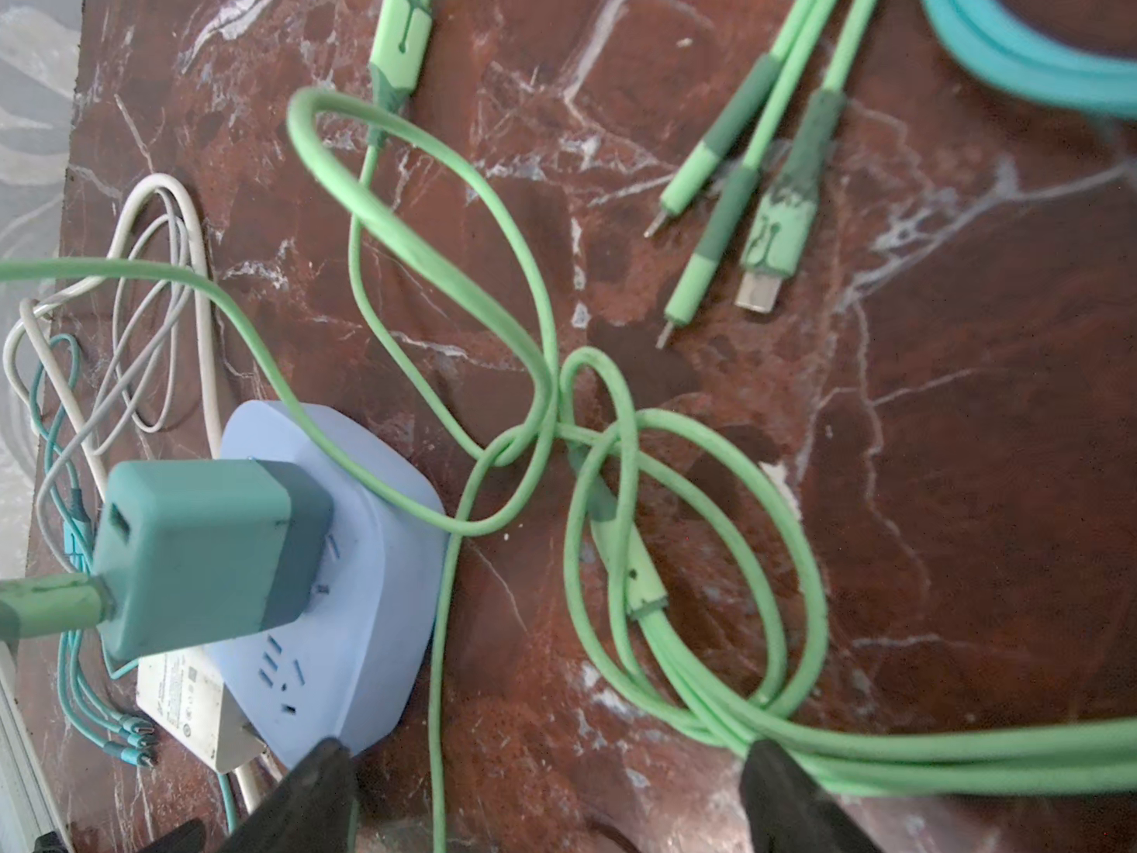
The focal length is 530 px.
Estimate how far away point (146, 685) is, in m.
0.227
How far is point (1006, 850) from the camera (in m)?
0.093
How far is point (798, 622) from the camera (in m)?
0.111
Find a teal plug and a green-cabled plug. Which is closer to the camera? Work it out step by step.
Teal plug: at (209, 545), depth ≈ 12.5 cm
Green-cabled plug: at (788, 209), depth ≈ 10.5 cm
Comparison: 10.5 < 12.5
Closer to the camera: green-cabled plug
